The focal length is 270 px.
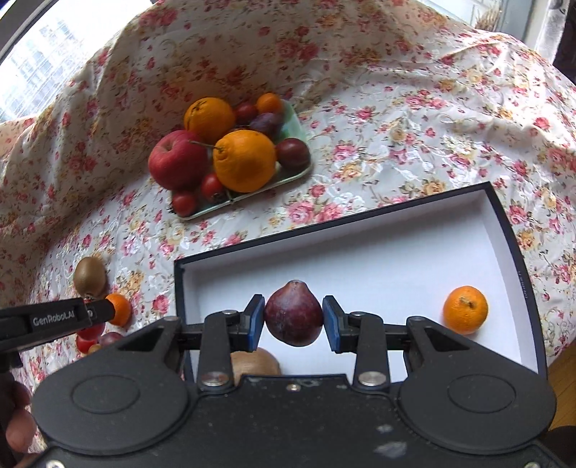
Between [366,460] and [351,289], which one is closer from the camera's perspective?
[366,460]

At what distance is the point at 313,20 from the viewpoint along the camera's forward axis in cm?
28.3

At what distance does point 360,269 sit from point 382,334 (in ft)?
0.597

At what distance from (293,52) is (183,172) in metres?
0.226

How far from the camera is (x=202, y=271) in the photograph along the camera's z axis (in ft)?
0.928

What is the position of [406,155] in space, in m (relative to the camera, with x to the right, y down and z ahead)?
(0.134, -0.097, 0.294)

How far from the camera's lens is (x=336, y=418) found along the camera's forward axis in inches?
1.76

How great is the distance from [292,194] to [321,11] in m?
0.273

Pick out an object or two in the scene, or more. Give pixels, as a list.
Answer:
- bright window [32, 61]

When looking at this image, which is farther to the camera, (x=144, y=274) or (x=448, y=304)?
(x=144, y=274)

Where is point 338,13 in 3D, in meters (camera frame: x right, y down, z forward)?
(0.062, -0.323, 0.286)

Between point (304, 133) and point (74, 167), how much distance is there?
14.96 inches

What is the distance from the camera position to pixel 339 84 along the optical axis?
36.0 cm

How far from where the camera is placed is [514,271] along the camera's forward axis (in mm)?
199

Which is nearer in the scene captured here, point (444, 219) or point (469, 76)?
point (444, 219)

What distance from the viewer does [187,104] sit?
0.331m

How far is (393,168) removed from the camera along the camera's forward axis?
11.41 inches

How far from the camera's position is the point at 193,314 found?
25.9cm
